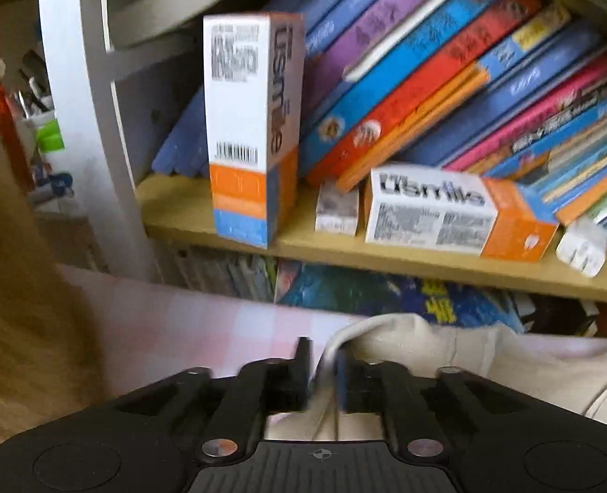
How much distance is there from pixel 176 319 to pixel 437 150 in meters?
0.223

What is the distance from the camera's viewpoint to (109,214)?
0.729 feet

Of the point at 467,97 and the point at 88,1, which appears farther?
the point at 467,97

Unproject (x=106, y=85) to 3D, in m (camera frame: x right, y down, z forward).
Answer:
(-0.122, -0.099, 0.175)

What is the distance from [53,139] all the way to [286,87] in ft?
0.762

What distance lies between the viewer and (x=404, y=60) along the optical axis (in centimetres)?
20.7

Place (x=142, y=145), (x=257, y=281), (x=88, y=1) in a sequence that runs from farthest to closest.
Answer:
1. (x=257, y=281)
2. (x=142, y=145)
3. (x=88, y=1)

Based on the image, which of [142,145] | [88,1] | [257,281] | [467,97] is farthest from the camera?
[257,281]

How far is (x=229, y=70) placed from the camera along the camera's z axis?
16.3 centimetres

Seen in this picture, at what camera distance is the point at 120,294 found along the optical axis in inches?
9.40

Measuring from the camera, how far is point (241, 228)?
225 millimetres

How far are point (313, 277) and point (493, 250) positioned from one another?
151 millimetres

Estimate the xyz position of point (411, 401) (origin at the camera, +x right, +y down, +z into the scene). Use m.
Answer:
(0.025, 0.037, 0.075)

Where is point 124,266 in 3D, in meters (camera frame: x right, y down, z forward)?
(-0.141, 0.015, 0.251)

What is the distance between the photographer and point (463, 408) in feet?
0.222

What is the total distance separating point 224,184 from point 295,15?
11.1 cm

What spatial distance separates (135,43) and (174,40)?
0.152ft

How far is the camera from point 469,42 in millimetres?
190

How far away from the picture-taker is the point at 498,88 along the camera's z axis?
0.670 ft

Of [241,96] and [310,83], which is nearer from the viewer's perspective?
[241,96]

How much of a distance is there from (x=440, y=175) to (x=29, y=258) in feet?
0.872

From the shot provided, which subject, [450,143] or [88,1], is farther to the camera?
[450,143]

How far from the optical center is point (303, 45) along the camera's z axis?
18.6 cm
